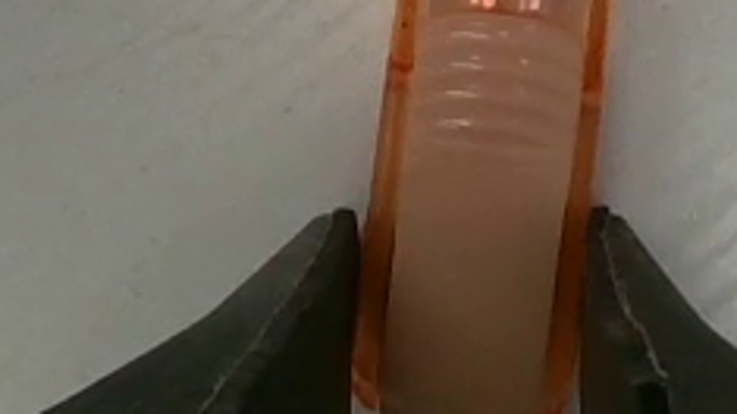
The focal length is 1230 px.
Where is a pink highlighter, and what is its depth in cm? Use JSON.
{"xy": [503, 7], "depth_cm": 13.5}
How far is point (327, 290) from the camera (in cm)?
11.9
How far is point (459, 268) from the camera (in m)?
0.140
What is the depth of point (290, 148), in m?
0.151
